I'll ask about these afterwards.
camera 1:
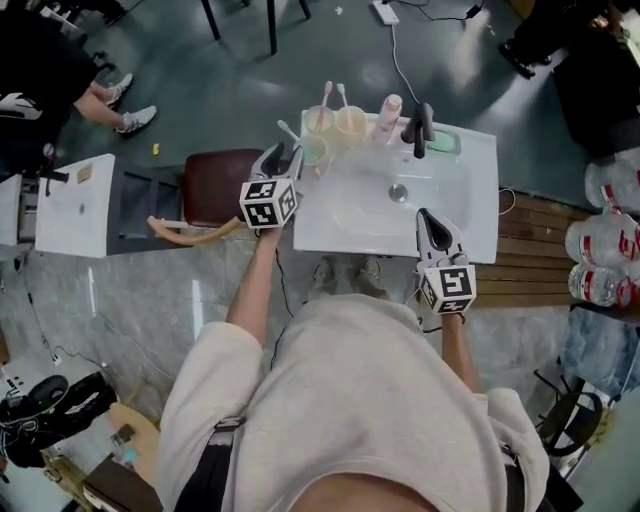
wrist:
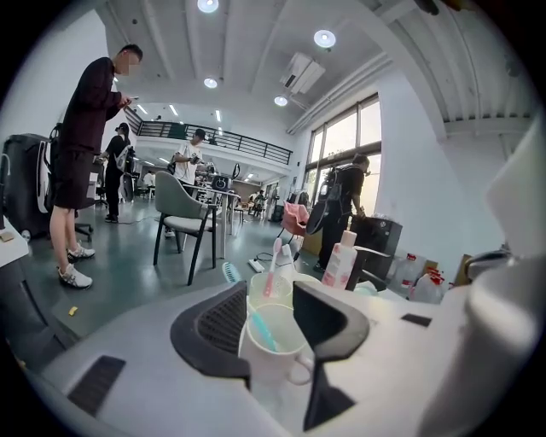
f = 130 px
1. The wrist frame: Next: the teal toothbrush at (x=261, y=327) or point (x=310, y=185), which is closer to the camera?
the teal toothbrush at (x=261, y=327)
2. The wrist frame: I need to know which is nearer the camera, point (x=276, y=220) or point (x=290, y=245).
point (x=290, y=245)
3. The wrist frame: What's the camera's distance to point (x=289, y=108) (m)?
4.97m
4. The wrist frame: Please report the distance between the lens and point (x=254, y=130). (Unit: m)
5.53m
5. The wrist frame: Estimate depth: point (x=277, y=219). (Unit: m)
5.63m
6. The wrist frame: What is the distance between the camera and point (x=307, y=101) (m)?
4.19m
